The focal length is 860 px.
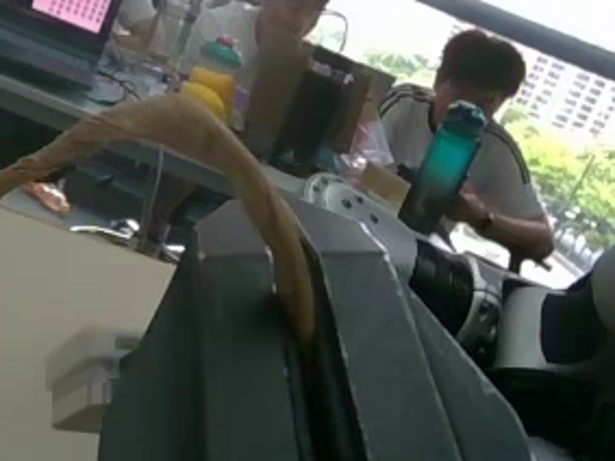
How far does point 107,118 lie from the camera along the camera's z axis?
0.267 feet

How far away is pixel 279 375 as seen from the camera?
6.5 centimetres

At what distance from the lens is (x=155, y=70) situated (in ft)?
4.791

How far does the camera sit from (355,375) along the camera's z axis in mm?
66

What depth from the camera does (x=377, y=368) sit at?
0.067 metres

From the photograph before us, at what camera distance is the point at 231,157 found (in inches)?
2.99

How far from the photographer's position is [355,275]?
76mm

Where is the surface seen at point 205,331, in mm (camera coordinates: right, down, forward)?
(-8, 8, 66)

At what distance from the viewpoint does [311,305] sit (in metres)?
0.072

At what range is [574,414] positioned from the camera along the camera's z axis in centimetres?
43.1

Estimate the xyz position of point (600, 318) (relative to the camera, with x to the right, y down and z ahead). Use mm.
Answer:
(130, 39, 414)

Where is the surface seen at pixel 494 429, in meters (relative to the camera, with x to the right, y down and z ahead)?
(0.014, 0.015, 0.068)
